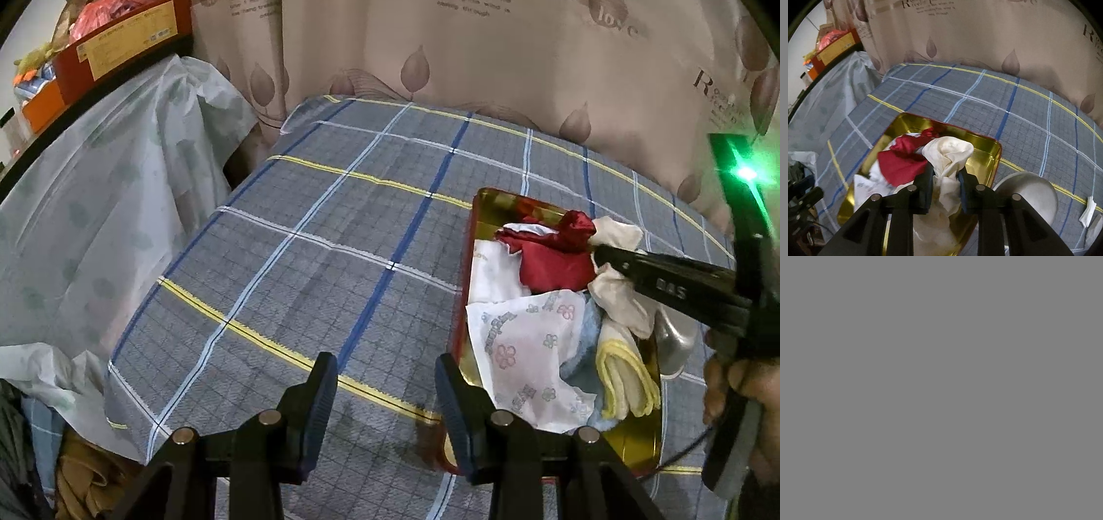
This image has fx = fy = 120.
The estimated depth of the spot at (x=988, y=177) from the camera is 161 mm.
The distance between the lens and the metal bowl at (x=1027, y=193) is 109 mm.
The distance between the camera and the spot at (x=1029, y=76) comes out to 245 mm.
The photo places the spot at (x=925, y=187) at a depth of 81 mm.
The Euclidean distance from the spot at (x=1029, y=76) to the metal bowl at (x=1027, y=193) measures 300 mm.
Seen from the camera, the spot at (x=984, y=86) lies at a depth of 283 mm.
Comparing how far the spot at (x=993, y=156) and the spot at (x=889, y=161) are from the camera, the farther is the spot at (x=993, y=156).
